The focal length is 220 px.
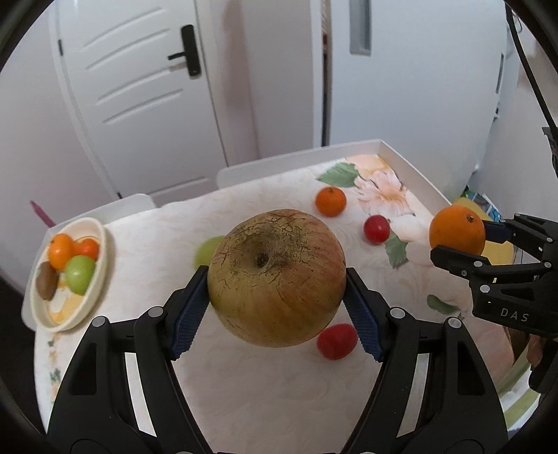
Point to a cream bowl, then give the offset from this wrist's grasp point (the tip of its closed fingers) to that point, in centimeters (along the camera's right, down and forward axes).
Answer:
(99,272), offset (-21.3, 3.6, 5.4)

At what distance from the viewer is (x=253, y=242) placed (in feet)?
0.314

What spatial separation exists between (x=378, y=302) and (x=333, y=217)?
0.184 m

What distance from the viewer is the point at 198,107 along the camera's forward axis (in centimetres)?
94.1

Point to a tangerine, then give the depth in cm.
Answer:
(330,201), 24.5 cm

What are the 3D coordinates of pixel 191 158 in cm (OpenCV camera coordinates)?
(-49.1, -31.7, 113.1)

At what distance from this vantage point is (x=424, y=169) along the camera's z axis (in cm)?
54.8

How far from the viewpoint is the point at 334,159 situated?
31.9cm

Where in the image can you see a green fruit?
(208, 250)

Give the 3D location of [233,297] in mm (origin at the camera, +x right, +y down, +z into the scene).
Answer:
(-18, 33, 81)

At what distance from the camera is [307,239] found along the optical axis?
0.089 meters

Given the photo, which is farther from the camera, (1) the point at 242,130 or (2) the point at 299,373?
(1) the point at 242,130

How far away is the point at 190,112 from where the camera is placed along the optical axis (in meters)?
0.943

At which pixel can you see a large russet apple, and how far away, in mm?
(277, 276), 79 mm

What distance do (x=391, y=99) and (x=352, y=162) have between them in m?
0.192

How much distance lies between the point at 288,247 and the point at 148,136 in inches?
46.61

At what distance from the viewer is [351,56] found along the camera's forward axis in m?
0.271

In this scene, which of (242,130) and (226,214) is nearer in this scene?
(226,214)

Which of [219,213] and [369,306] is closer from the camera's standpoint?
[369,306]

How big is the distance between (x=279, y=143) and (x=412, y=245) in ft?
1.757

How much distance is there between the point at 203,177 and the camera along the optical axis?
1.249 meters
